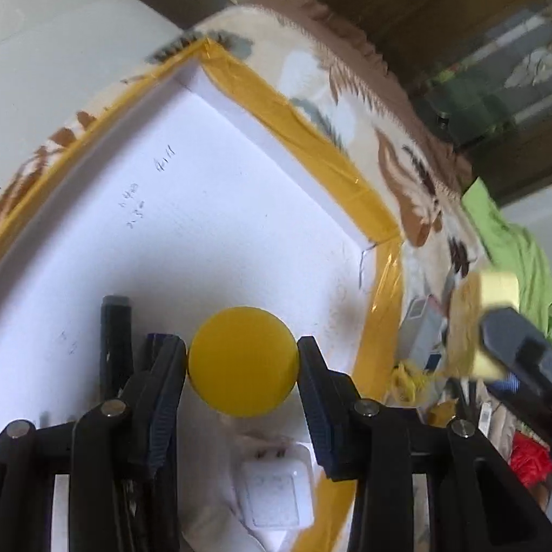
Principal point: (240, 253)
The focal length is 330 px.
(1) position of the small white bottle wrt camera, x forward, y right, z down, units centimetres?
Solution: (14.1, -1.3, 16.3)
